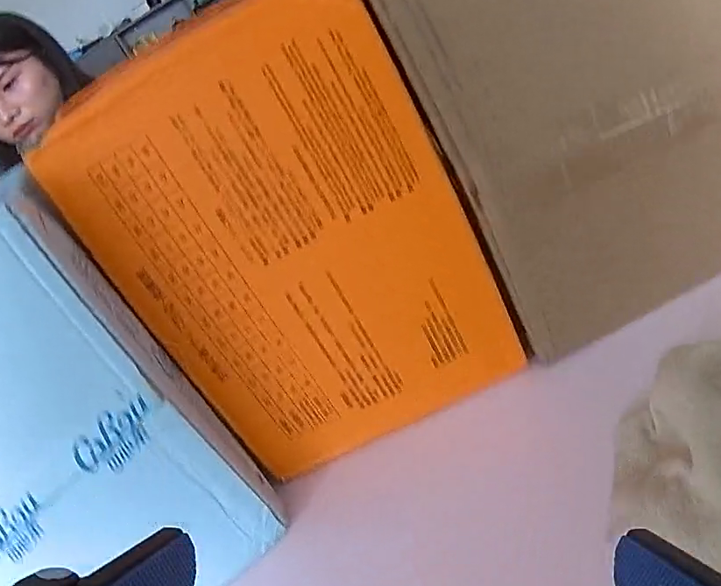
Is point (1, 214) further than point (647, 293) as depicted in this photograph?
No

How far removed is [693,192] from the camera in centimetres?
35.4

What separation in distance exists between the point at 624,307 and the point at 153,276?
0.891ft

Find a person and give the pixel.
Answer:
(2, 88)

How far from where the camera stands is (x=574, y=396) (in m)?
0.358

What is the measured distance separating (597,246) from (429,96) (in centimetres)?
13.4

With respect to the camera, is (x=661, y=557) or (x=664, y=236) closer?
(x=661, y=557)

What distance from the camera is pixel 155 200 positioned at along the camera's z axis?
31.2cm

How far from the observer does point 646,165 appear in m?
0.344

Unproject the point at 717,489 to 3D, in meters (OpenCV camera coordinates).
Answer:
(0.168, 0.089, 0.267)

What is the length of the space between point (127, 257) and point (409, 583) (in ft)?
0.723

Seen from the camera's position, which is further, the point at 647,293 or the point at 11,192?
the point at 647,293

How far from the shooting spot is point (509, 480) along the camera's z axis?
33.3 centimetres

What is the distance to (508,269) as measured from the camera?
360 mm

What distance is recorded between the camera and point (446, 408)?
0.400 m

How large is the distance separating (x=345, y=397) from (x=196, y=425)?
94mm

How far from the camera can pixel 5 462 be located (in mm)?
287

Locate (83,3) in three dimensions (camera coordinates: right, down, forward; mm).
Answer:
(-1582, -1692, 3270)
